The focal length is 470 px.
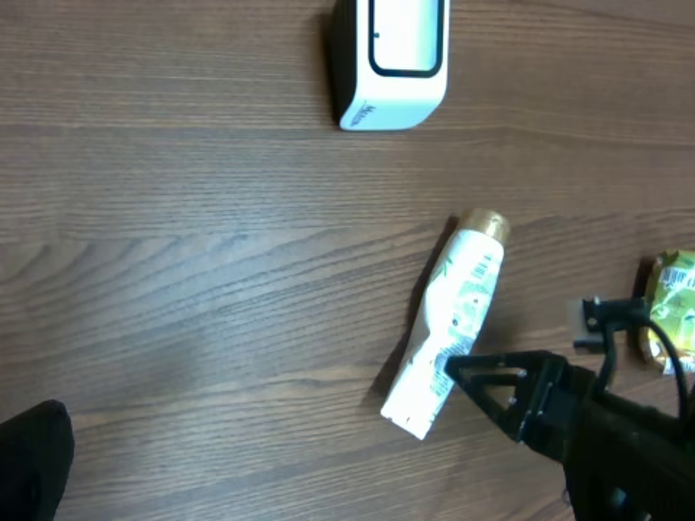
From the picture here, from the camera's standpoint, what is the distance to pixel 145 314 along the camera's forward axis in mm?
343

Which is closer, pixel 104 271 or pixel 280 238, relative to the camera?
pixel 104 271

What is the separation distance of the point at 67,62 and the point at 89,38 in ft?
0.089

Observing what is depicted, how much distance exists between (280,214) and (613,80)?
47.8cm

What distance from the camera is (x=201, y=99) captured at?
1.253 ft

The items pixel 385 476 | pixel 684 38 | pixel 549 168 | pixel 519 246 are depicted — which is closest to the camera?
pixel 385 476

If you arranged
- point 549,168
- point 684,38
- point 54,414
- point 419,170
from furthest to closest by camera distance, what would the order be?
point 684,38, point 549,168, point 419,170, point 54,414

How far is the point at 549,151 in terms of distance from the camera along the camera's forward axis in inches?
21.49

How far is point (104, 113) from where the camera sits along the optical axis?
34.8cm

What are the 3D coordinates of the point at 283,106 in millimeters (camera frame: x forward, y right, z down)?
(412, -58, -136)

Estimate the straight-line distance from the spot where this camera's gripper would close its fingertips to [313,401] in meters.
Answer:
0.309

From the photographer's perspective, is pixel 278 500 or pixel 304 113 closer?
pixel 278 500

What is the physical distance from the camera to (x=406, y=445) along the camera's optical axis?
1.389 ft

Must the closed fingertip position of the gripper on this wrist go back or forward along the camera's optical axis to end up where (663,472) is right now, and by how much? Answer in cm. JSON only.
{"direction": "back", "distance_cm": 2.2}

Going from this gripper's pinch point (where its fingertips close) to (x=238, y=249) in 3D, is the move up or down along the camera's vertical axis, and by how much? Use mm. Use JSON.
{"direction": "up", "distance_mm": 43}

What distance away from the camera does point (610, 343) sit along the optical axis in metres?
0.365

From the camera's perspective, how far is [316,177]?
1.371 ft

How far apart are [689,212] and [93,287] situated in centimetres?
70.7

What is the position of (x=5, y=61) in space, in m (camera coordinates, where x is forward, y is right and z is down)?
(0.322, -0.250, -0.146)

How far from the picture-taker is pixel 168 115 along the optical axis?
1.209ft

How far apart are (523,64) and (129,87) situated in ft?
1.388

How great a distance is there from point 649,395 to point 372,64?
49.1cm

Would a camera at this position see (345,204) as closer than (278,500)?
No

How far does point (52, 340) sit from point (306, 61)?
1.029 feet

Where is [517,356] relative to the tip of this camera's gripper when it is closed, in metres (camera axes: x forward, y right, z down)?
(0.260, 0.132, 0.037)

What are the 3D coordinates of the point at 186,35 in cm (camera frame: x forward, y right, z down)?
(38.2, -13.5, -18.8)

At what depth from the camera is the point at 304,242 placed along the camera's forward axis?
0.405 metres
